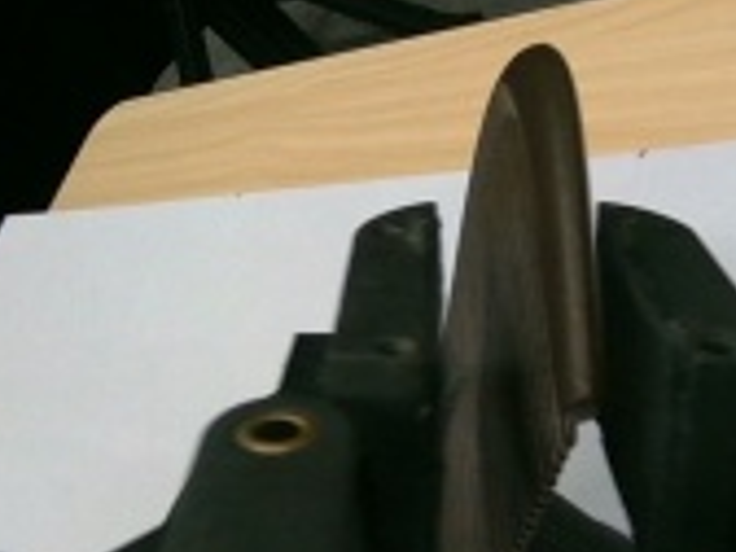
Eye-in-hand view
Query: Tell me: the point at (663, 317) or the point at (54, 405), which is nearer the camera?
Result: the point at (663, 317)
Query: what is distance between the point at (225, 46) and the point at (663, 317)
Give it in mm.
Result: 1685 mm
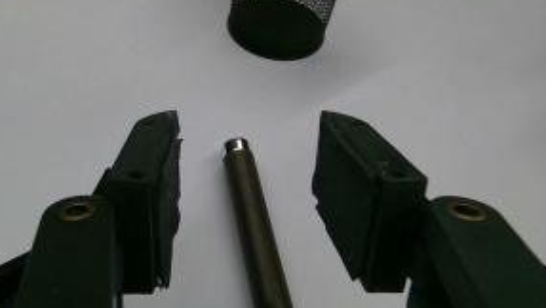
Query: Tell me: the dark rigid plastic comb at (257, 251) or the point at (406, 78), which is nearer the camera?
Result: the dark rigid plastic comb at (257, 251)
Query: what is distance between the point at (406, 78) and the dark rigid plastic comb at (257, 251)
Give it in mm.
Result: 208 mm
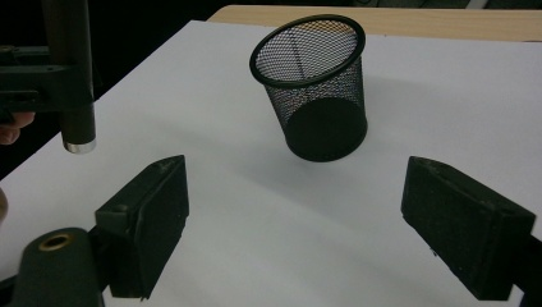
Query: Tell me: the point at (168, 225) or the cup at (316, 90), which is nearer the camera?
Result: the point at (168, 225)
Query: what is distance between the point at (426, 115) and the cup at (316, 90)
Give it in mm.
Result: 130 mm
